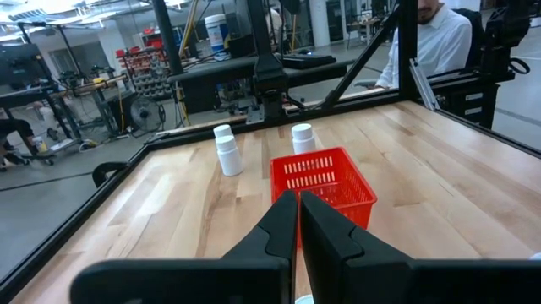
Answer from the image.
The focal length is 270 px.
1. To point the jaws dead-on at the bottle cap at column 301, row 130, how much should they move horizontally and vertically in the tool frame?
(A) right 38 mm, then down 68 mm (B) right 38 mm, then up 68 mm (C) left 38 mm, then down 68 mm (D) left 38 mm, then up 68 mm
A
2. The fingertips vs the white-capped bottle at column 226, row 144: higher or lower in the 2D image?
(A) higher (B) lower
B
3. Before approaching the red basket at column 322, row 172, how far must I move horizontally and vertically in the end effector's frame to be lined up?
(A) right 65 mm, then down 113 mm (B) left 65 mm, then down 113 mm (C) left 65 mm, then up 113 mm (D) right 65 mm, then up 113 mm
A
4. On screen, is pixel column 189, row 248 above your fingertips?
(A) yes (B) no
B
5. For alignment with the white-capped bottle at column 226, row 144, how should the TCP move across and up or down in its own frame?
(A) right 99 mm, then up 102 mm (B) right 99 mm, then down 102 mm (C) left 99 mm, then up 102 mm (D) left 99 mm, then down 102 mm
D
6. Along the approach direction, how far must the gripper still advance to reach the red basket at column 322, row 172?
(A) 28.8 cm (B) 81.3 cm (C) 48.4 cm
A
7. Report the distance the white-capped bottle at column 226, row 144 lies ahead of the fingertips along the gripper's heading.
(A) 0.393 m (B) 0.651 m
A
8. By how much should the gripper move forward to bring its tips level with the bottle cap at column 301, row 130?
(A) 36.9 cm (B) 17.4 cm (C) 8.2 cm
A
